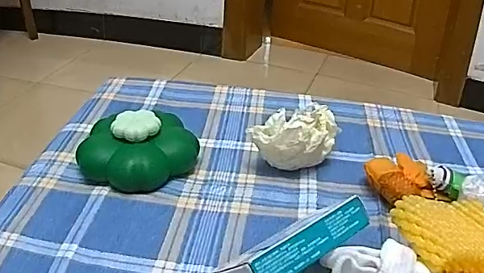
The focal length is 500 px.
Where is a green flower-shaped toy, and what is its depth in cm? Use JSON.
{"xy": [139, 149], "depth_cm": 35.7}
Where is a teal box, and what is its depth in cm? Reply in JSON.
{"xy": [283, 255], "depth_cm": 25.5}
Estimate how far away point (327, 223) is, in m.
0.276
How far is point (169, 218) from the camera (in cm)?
33.6
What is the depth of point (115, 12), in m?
2.050
